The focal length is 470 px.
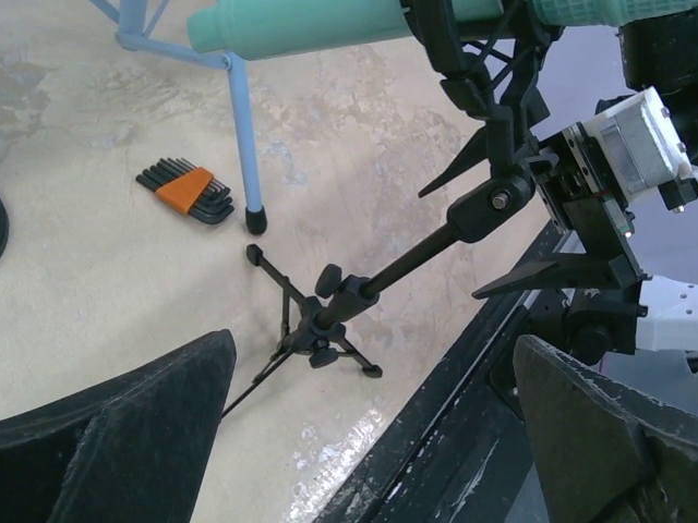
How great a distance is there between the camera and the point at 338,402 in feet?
1.407

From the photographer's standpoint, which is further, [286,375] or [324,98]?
[324,98]

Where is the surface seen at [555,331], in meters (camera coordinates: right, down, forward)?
(0.231, 0.078, 0.504)

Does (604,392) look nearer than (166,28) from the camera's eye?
Yes

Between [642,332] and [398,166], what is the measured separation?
12.93 inches

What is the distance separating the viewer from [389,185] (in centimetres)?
56.2

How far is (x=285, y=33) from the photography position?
0.200 meters

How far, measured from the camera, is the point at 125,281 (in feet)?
1.276

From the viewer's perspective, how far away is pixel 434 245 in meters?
0.228

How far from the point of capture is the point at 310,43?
0.654 feet

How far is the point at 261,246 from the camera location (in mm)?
453

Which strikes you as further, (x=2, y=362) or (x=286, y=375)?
(x=286, y=375)

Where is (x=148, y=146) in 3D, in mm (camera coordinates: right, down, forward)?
(-178, -104, 442)

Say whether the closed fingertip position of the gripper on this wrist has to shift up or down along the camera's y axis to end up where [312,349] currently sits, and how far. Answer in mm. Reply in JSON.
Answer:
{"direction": "down", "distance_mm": 40}

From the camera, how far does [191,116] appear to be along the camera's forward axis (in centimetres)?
47.3

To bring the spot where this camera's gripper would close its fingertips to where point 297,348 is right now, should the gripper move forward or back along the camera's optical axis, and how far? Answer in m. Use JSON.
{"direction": "forward", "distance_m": 0.197}

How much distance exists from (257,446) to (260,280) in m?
0.142

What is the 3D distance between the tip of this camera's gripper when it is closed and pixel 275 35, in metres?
0.138

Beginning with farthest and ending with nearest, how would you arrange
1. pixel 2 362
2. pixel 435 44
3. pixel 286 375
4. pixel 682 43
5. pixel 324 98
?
pixel 324 98 → pixel 286 375 → pixel 2 362 → pixel 682 43 → pixel 435 44

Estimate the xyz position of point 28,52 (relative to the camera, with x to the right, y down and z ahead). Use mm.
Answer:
(-270, -177, 426)

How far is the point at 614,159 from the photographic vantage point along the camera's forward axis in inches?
9.11

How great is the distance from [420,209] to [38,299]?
38.5cm

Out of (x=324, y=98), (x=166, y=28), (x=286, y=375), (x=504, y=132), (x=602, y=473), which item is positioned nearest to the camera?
(x=602, y=473)

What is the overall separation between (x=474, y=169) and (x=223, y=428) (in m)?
0.464

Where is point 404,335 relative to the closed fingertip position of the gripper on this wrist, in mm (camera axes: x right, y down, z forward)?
(51, 52, 341)

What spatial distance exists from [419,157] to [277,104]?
18.9 cm

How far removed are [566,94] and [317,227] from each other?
1.463 feet
